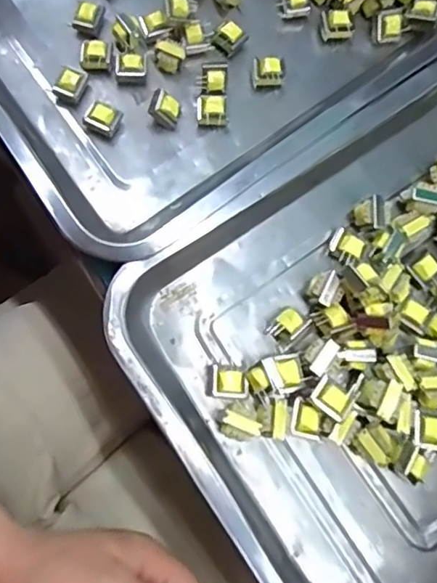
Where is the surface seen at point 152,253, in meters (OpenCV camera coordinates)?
(-0.037, -0.022, 0.302)

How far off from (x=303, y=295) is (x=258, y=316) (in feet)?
0.099

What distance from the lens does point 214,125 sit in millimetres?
326

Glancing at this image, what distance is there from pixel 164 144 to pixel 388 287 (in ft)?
0.502

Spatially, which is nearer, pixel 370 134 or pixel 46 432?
pixel 370 134

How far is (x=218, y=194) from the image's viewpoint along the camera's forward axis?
12.20 inches

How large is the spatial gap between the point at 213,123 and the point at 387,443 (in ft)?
0.648

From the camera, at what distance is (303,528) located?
0.319 meters

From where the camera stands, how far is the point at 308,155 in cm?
32.3

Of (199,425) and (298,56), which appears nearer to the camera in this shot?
(199,425)

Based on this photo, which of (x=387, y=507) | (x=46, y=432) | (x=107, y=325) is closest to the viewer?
(x=107, y=325)

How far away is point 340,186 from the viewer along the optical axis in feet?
1.154

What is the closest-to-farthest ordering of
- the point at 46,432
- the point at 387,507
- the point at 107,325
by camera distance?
the point at 107,325 → the point at 387,507 → the point at 46,432

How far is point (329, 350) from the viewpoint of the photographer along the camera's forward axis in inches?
12.32

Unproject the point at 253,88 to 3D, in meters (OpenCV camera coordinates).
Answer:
(0.022, -0.130, 0.339)

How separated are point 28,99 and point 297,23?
0.606 feet

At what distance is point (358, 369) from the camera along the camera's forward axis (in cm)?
32.2

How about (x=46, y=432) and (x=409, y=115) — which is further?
(x=46, y=432)

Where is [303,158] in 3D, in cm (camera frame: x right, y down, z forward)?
(4.9, -7.9, 32.2)

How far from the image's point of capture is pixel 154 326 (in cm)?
31.7

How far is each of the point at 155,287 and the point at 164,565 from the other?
0.161m

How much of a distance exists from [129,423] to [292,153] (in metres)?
0.333

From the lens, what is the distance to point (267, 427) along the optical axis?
0.308m
